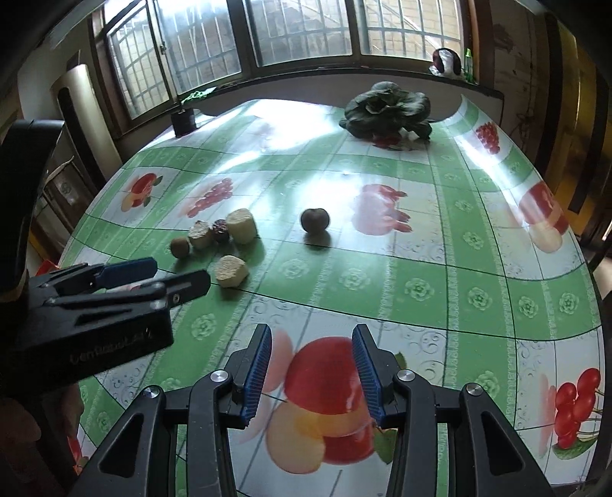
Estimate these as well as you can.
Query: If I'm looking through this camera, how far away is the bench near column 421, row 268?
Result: 7 in.
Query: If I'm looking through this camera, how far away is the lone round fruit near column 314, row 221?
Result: 8 in.
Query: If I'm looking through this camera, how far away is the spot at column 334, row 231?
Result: 8 in.
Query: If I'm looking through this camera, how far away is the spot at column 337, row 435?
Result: 4 in.
